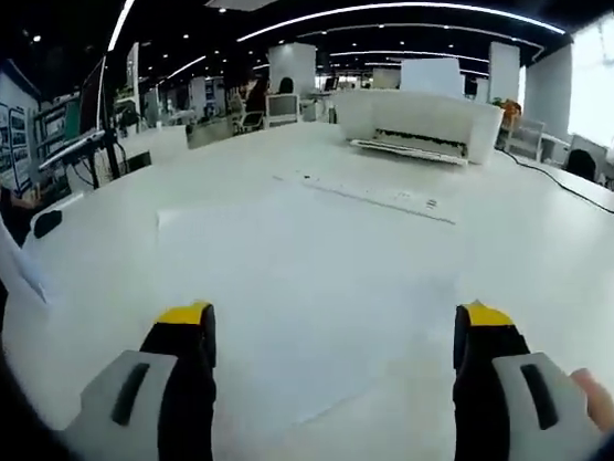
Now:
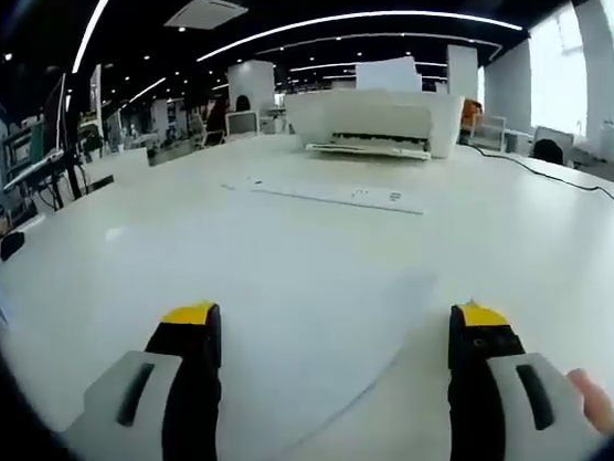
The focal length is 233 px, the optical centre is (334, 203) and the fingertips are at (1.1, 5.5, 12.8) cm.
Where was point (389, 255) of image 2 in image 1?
[419, 259]
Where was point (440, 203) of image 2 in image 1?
[472, 212]
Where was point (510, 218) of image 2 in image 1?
[532, 235]
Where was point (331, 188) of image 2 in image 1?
[370, 188]
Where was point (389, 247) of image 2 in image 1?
[420, 251]
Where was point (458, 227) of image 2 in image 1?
[484, 238]
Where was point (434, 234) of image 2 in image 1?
[461, 244]
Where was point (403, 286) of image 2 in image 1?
[427, 289]
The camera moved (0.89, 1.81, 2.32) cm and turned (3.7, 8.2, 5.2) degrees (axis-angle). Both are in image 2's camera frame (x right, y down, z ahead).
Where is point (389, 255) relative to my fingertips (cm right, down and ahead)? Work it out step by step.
Match in image 1: (419, 259)
Lens distortion: too large to triangulate
Estimated depth ≈ 17.1 cm
Right of the camera ≈ 4.2 cm
Down from the camera ≈ 4.0 cm
From the fingertips = (right, down, depth) − fingertips = (4.2, 4.0, 17.1) − (1.1, 5.5, 12.8) = (3.1, -1.5, 4.3) cm
Would the fingertips close on that exact spot? no
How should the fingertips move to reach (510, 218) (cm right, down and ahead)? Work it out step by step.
Match in image 1: (532, 235)
Lens distortion: too large to triangulate
Estimated depth ≈ 21.7 cm
Right of the camera ≈ 20.9 cm
Down from the camera ≈ 1.8 cm
From the fingertips = (right, down, depth) − fingertips = (20.9, 1.8, 21.7) − (1.1, 5.5, 12.8) = (19.8, -3.7, 8.9) cm
Would the fingertips close on that exact spot? no
